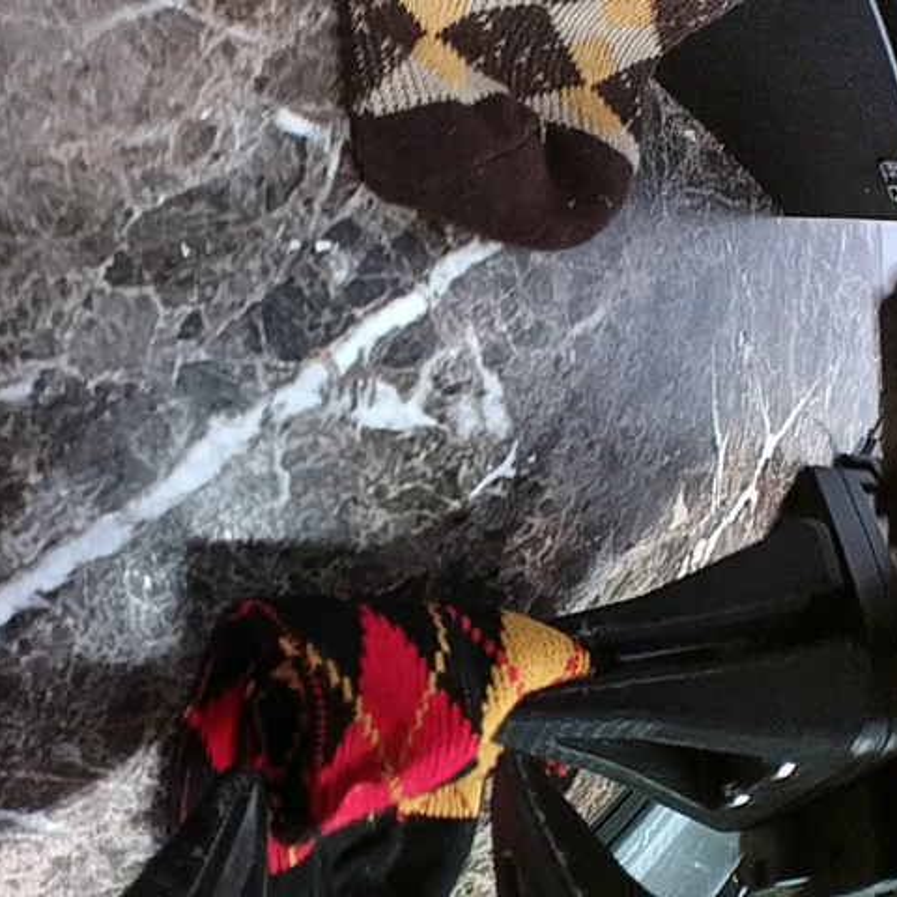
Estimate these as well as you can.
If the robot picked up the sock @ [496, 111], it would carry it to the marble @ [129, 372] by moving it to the left in the frame.
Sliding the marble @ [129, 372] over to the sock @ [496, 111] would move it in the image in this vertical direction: up.
